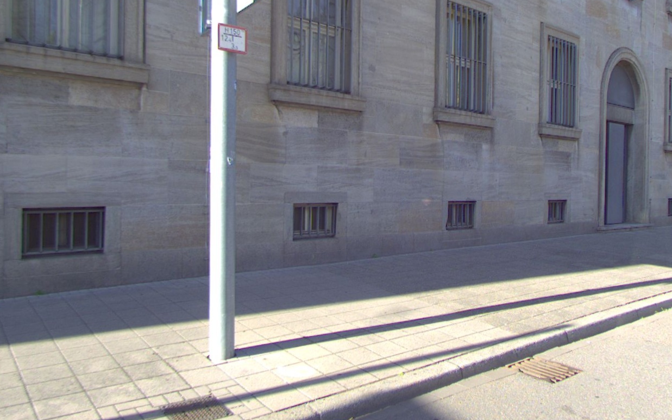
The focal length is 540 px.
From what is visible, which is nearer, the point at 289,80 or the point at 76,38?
the point at 76,38

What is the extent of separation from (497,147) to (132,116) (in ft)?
23.1

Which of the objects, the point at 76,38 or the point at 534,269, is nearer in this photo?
the point at 76,38

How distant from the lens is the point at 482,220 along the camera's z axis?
1051cm

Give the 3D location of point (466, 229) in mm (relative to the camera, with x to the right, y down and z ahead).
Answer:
(2538, 354, 10256)

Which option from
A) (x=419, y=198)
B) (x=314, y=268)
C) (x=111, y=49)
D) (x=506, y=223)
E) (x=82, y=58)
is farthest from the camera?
(x=506, y=223)

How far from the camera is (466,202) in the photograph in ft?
34.6

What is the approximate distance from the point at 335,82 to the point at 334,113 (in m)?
0.61

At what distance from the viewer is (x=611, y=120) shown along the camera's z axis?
13.9m

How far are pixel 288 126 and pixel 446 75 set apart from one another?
380cm

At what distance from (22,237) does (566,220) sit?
1083 centimetres

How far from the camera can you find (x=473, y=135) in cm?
1029

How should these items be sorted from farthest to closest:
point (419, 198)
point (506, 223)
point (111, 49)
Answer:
point (506, 223), point (419, 198), point (111, 49)

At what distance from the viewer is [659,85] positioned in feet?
49.2

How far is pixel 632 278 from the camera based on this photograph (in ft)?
24.7

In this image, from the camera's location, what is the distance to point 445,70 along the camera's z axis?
964 centimetres

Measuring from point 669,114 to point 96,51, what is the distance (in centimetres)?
1572

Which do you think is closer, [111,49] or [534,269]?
[111,49]

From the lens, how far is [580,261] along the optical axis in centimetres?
890

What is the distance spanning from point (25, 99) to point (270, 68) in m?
3.00

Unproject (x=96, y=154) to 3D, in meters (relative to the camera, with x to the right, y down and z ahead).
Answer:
(-2.73, -0.62, 6.42)

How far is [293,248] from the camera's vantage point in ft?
26.3

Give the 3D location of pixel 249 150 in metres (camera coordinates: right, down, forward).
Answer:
(-1.17, -0.79, 7.52)
